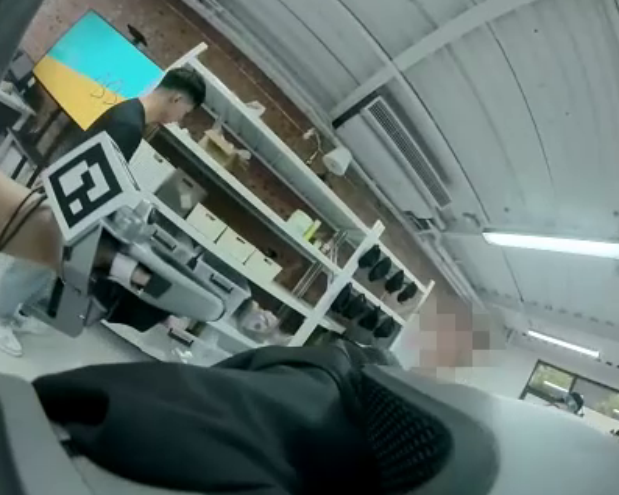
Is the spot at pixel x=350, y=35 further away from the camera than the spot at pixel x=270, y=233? no
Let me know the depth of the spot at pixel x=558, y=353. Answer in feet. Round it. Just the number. 10
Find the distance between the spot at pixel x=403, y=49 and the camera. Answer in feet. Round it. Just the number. 4
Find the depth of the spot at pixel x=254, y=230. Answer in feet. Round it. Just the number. 8
